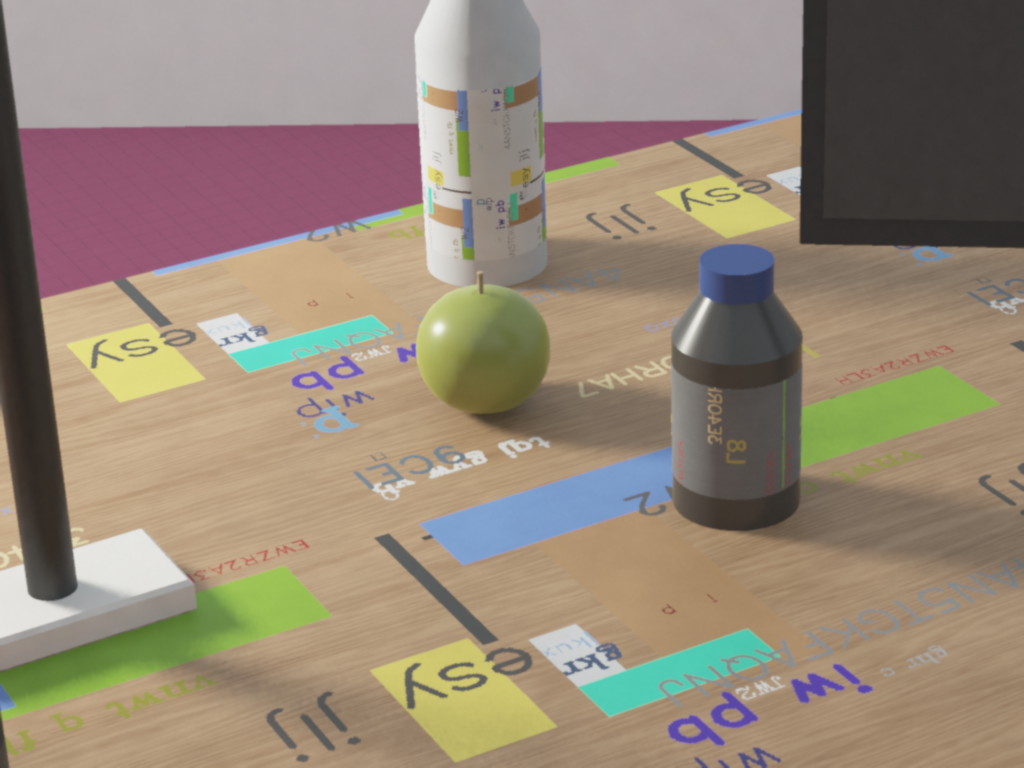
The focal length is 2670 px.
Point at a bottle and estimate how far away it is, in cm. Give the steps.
Position in the image: (736, 396)
Edges: (737, 244), (737, 530)
Apparent span = 530 − 244 = 286 px
Actual span ≈ 11.8 cm
Distance from the camera = focal length × actual span / apparent span = 2670 × 11.8 / 286 = 110.2 cm
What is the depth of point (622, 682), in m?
1.004
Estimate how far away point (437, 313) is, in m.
1.178
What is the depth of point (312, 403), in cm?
121.3
